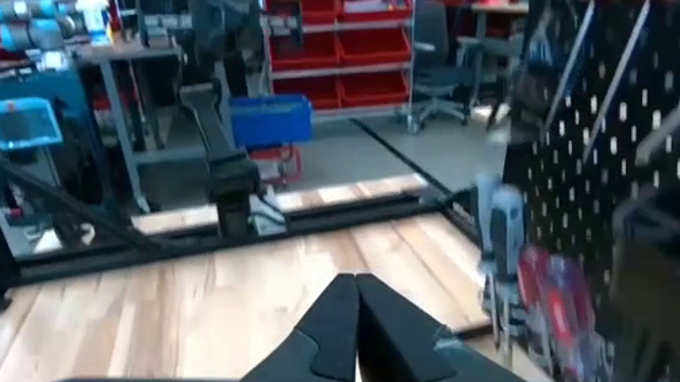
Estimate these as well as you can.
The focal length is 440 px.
| closest between pixel (110,85) and pixel (395,57) | Pixel (110,85) |
| est. distance pixel (426,276) to pixel (45,139) | 2.28 metres |
| which nearer pixel (262,149) or pixel (45,139) | Pixel (45,139) |
| sensor-to-pixel (96,196) distance | 2.47 metres |
| camera proximity pixel (419,158) vs pixel (426,276) | Pixel (426,276) |
| pixel (96,196) to pixel (110,85) dist | 0.65 metres |
